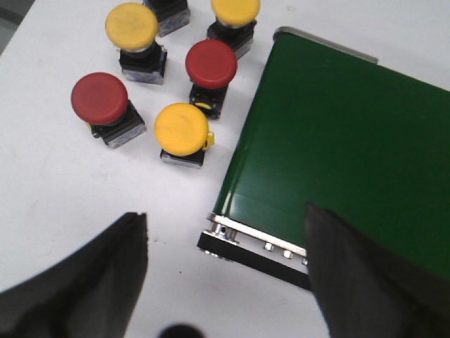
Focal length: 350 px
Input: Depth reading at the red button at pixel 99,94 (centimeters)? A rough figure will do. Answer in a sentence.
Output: The camera sees the red button at pixel 99,94 at a depth of 24 cm.
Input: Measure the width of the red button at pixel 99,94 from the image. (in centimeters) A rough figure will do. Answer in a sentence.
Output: The width across the red button at pixel 99,94 works out to 4 cm.
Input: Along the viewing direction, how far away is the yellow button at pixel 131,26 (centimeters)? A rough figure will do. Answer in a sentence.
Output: The camera sees the yellow button at pixel 131,26 at a depth of 26 cm.
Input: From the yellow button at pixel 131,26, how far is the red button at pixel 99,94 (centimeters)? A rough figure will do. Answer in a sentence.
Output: The yellow button at pixel 131,26 and the red button at pixel 99,94 are 6 cm apart.
